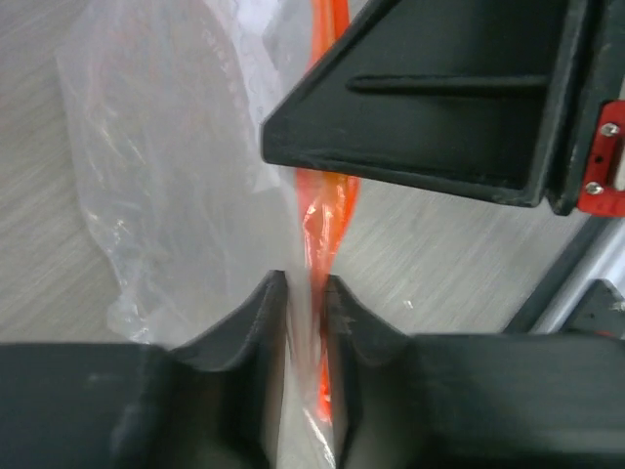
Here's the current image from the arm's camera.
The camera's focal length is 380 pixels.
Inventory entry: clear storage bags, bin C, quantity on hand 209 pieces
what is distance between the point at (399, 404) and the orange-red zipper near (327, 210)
Straight line: 9.3 cm.
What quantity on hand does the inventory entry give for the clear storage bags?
The entry gives a quantity of 209 pieces.
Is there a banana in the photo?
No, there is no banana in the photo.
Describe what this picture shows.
A clear plastic sheet or bag with a bright orange-red strip along its edge lies over a greyish surface, with black gripper parts close to the camera.
